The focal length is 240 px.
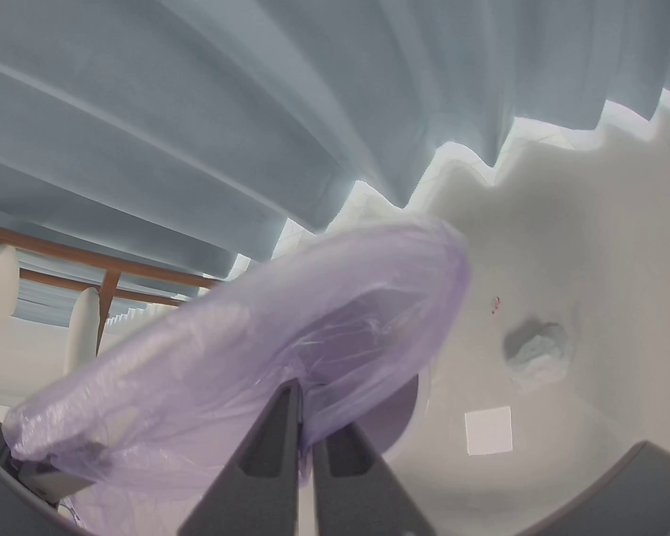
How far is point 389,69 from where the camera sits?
0.275m

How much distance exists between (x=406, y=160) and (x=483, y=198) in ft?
0.568

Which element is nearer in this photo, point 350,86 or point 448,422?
point 350,86

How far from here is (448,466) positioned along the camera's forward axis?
341mm

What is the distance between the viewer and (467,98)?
0.304 meters

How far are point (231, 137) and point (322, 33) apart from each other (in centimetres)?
18.9

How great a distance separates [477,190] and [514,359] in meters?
0.313

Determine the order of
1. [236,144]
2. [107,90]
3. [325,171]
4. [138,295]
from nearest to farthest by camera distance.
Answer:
[107,90] → [236,144] → [325,171] → [138,295]

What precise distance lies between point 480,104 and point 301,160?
31.0cm

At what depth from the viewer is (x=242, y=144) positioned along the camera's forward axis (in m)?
0.326

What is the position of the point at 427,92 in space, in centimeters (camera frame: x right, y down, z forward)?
(15.5, -27.8, 32.9)

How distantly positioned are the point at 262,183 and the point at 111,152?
0.262 m

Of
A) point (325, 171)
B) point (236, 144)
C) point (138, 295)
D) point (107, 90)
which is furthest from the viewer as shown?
point (138, 295)

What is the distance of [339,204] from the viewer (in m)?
0.538

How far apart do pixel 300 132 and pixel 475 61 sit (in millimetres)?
285

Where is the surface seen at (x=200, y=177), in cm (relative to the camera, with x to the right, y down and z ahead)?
(-24.7, -16.8, 39.2)

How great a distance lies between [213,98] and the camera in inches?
9.99

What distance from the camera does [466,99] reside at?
306mm

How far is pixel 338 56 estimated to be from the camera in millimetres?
229

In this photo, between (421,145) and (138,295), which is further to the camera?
(138,295)

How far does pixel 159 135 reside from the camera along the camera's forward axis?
244 mm

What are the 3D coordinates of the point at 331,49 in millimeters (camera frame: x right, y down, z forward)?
(3, -249, 219)
